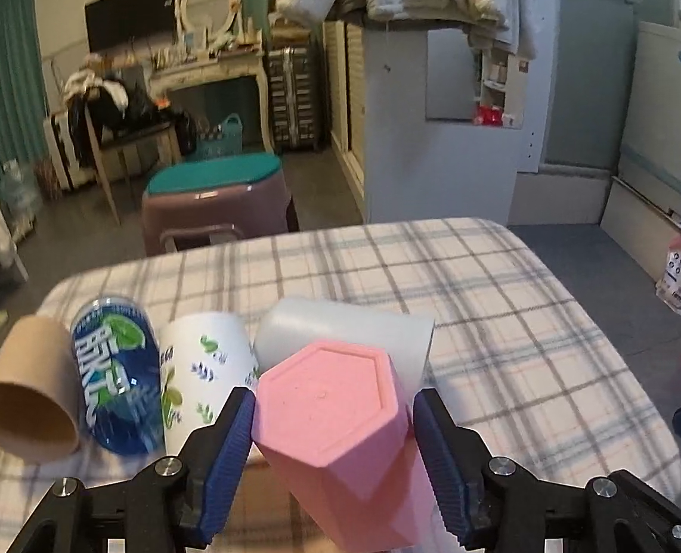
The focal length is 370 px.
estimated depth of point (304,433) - 10 centimeters.
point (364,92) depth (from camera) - 106 centimeters.
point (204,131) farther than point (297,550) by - 167 centimeters.
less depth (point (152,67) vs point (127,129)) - Point (127,129).
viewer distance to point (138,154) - 215 centimeters.
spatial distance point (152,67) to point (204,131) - 78 centimeters.
